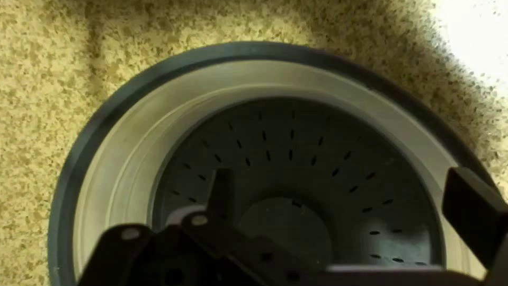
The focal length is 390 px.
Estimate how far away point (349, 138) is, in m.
0.249
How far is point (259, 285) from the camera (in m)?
0.083
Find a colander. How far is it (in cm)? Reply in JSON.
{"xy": [338, 150], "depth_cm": 25.3}
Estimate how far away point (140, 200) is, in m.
0.265
